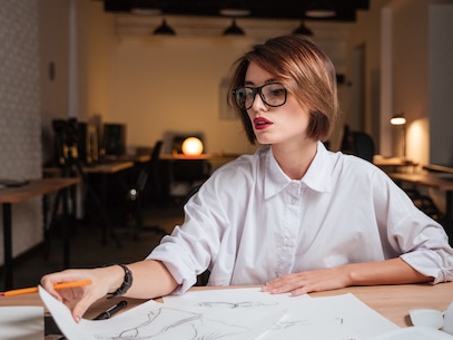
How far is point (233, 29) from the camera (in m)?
9.500
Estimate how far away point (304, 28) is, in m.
9.695
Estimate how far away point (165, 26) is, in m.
9.398
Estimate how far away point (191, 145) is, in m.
9.742
